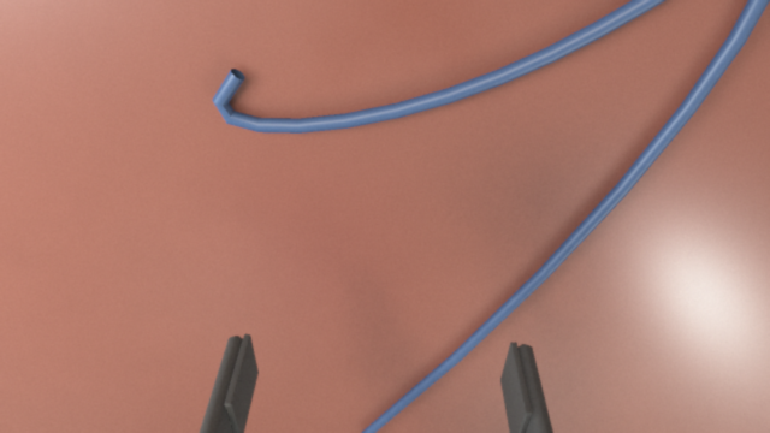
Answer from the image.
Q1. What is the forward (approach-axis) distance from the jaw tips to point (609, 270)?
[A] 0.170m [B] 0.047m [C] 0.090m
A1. [C] 0.090m

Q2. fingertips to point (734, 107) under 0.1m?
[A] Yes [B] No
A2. [B] No

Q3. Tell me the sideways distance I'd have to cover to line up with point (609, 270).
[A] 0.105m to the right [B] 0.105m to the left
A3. [A] 0.105m to the right

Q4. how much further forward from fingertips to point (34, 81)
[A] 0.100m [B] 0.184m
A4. [A] 0.100m

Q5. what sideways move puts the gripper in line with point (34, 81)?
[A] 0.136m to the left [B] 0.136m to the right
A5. [A] 0.136m to the left

